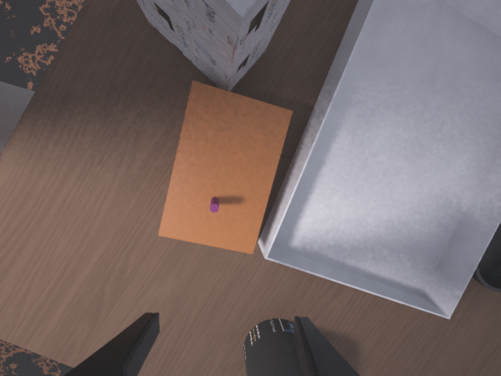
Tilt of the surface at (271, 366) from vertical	0 deg
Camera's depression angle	78 deg
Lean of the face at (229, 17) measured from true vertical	0 deg
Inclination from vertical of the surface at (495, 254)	90 deg
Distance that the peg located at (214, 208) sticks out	0.027 meters
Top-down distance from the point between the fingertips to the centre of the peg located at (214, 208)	0.047 meters
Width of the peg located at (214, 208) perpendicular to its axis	0.007 meters
